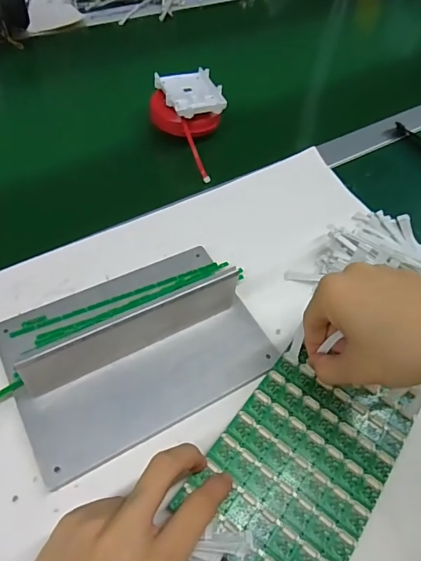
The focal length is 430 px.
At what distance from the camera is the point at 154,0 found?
0.763 m

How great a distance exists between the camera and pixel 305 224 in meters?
0.475

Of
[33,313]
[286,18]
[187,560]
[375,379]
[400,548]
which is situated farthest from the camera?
[286,18]

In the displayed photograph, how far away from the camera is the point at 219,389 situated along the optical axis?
0.347 m

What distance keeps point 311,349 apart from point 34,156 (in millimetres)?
864

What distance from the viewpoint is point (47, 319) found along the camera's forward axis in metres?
0.353

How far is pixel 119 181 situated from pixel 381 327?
954 mm

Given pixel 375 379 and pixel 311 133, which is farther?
pixel 311 133

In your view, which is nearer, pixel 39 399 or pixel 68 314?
pixel 39 399

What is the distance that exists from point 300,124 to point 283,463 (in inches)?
45.22

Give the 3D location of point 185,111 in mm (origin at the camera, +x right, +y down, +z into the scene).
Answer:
(-29, -192, 486)

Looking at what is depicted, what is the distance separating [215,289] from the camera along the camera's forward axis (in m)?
0.344

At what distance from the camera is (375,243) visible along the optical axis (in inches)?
17.04

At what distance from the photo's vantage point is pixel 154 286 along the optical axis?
38.6 cm

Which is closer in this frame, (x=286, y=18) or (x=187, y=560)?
(x=187, y=560)

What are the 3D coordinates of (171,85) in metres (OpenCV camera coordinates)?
(-0.047, -0.237, 0.519)

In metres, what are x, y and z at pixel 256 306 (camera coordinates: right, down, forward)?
(0.043, 0.024, 0.403)

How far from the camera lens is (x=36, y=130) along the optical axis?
3.069ft

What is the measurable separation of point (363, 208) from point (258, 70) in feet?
2.511

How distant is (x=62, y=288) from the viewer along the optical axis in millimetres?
385

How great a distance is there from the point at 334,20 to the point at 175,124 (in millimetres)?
808

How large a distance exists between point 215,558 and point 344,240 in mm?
301

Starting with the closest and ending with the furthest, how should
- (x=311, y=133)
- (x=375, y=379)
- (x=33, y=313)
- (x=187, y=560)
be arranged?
(x=187, y=560), (x=375, y=379), (x=33, y=313), (x=311, y=133)
